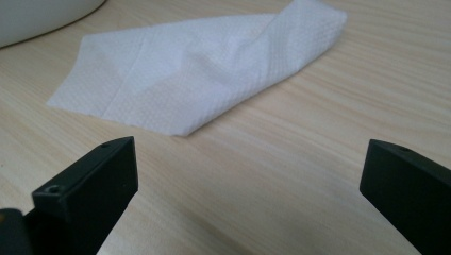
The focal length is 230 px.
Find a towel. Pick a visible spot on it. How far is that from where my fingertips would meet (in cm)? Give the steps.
Where the fingertips would meet: at (243, 140), depth ≈ 11.2 cm
Towel: at (202, 68), depth ≈ 17.3 cm
Ahead = object depth - fingertip depth = 17.3 - 11.2 = 6.1 cm
Right of the fingertips ≈ -2.6 cm
Down from the fingertips ≈ -5.0 cm
Total distance = √(ahead² + right² + down²) = √(6.1² + (-2.6)² + (-5.0)²) = 8.3 cm
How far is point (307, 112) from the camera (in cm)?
15.6
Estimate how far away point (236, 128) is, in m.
0.152
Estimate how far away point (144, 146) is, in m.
0.147
